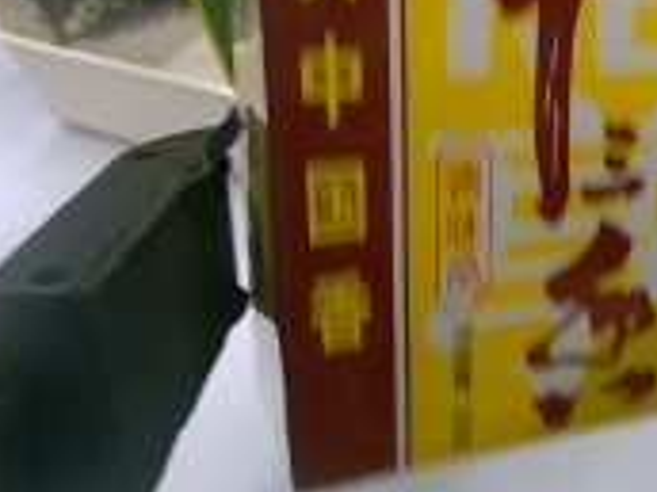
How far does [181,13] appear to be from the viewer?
0.355m

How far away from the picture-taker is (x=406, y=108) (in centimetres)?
8.2

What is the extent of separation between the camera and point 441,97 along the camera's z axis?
0.082m

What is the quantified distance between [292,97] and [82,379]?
0.104 feet

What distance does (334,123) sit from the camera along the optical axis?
8.1 centimetres

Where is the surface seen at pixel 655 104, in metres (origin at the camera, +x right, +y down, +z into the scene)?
(0.036, -0.015, 0.086)

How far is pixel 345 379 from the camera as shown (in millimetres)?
89

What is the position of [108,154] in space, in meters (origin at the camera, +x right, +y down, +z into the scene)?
(-0.088, -0.038, 0.360)

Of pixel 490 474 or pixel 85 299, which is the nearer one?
pixel 85 299

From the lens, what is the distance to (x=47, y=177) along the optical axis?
357 mm

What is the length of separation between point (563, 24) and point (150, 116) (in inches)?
10.25

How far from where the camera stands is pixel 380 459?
92mm

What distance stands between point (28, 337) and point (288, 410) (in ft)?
0.088

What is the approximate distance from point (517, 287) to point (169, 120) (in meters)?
0.247

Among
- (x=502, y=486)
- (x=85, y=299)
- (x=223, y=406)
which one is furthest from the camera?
(x=223, y=406)

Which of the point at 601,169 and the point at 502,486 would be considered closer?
the point at 601,169

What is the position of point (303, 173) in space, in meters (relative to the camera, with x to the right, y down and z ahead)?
(-0.002, -0.007, 0.082)

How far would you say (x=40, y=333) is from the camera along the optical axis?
7.7 cm

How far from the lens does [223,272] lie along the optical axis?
0.345 ft

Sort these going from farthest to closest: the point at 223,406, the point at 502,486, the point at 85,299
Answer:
1. the point at 223,406
2. the point at 502,486
3. the point at 85,299

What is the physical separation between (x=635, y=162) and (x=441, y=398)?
0.034 m

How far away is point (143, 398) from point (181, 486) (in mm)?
156

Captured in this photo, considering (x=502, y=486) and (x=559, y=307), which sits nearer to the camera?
(x=559, y=307)
